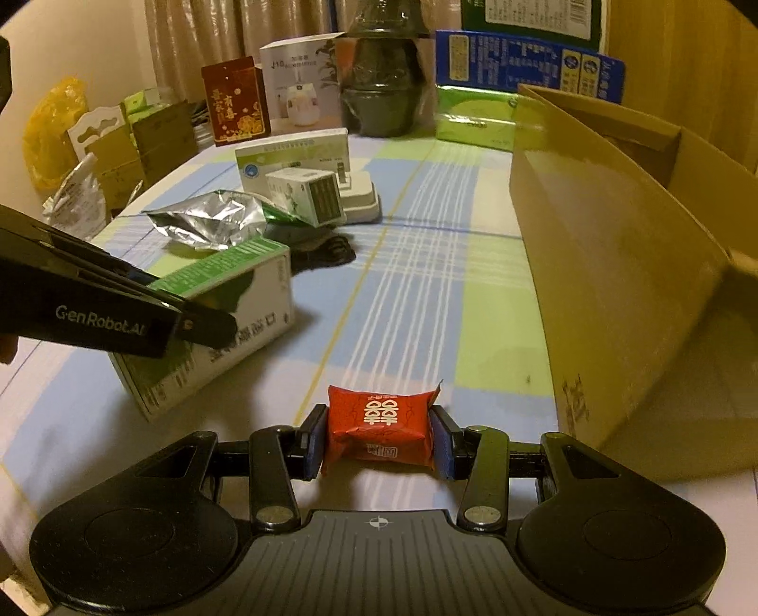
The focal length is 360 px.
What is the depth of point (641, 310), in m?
0.090
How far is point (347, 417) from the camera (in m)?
0.127
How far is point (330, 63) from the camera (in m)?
0.430
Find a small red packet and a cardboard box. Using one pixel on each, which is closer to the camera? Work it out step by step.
Small red packet: pixel (369, 426), depth: about 12.3 cm
Cardboard box: pixel (488, 60), depth: about 37.0 cm
Compare the depths: 12.3 < 37.0
Closer to the camera: small red packet
